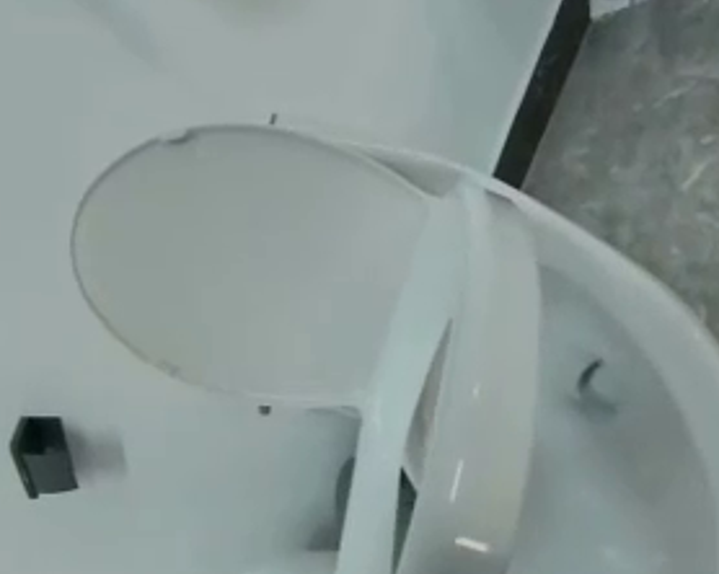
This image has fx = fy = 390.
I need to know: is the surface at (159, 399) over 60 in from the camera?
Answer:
No.
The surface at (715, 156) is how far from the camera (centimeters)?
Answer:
The depth is 50.7 cm.
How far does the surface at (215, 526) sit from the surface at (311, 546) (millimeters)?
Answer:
Somewhere around 392 mm.
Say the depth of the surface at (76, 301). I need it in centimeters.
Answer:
It's about 74.9 cm away.
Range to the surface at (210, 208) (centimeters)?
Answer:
Maybe 45.9 cm.
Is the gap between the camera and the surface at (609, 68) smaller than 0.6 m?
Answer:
No.
